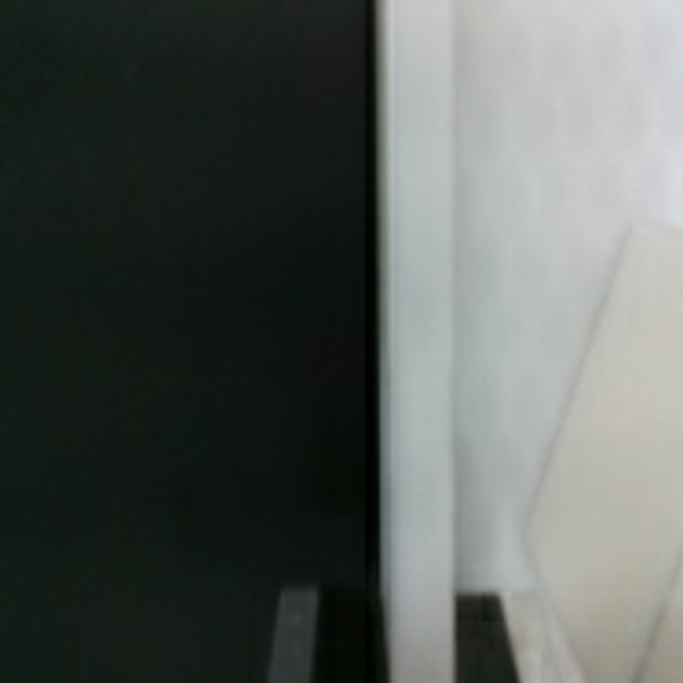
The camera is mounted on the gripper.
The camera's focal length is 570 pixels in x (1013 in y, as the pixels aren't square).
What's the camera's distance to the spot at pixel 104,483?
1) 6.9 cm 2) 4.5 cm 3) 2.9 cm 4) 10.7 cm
4

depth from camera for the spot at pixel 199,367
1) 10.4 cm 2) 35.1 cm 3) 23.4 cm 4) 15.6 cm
1

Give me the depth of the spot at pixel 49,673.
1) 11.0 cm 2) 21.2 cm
1

